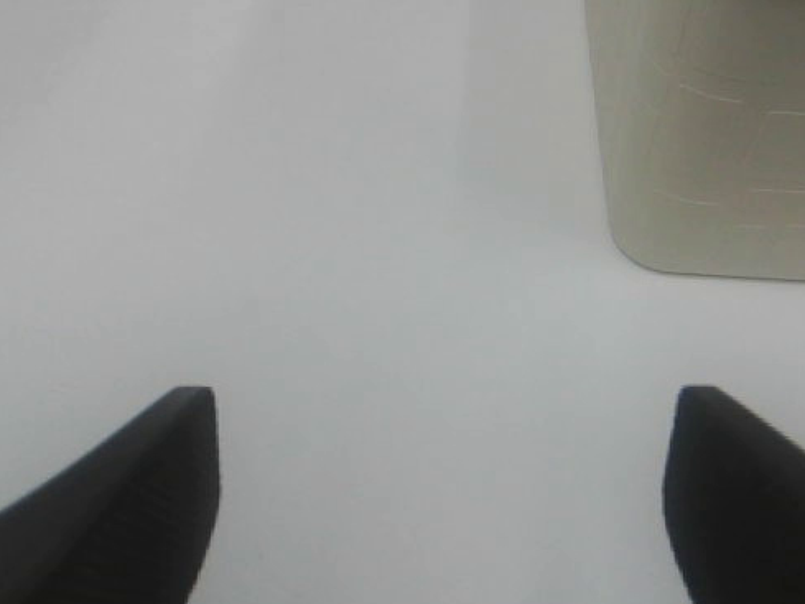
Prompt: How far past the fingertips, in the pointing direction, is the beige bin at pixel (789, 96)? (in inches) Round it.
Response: Looks like 9 inches.

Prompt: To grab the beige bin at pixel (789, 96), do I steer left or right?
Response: For the beige bin at pixel (789, 96), it's right.

